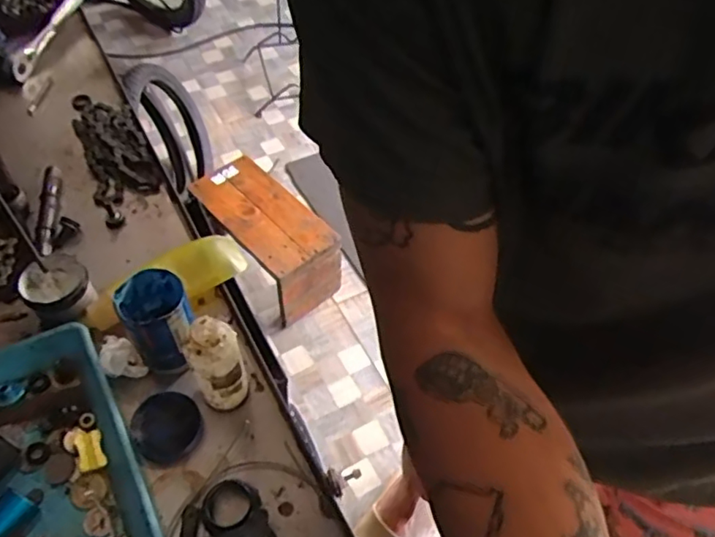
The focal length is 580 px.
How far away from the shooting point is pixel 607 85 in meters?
0.22

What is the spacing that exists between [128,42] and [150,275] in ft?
6.89

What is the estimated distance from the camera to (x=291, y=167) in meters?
1.92

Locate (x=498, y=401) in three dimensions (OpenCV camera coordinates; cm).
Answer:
(6.8, 6.4, 28.3)

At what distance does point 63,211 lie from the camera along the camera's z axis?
0.61 m

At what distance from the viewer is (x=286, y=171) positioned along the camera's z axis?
191.6 cm

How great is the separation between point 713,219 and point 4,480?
49.7 cm

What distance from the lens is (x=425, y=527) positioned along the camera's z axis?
870 mm

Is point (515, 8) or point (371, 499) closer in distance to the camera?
point (515, 8)

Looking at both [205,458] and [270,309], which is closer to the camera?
[205,458]

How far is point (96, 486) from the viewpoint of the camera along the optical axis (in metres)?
0.45

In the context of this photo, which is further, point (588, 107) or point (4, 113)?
point (4, 113)

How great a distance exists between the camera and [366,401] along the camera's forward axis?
147.7 centimetres

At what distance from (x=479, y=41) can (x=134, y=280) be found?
35.3cm

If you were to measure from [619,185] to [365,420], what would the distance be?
1.26 meters

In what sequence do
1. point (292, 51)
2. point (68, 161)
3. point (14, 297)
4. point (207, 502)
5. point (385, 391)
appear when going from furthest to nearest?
point (292, 51) > point (385, 391) > point (68, 161) > point (14, 297) > point (207, 502)

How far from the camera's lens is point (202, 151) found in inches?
73.62

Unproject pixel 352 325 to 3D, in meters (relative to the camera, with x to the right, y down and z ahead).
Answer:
(-0.013, 0.155, 1.603)

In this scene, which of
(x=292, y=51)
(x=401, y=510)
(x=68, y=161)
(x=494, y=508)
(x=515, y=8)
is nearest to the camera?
(x=515, y=8)

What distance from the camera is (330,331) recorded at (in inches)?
62.46

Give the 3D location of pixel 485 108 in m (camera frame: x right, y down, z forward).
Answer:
(0.054, -0.068, 0.249)

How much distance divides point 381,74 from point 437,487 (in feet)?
0.62

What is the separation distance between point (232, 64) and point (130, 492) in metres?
1.98
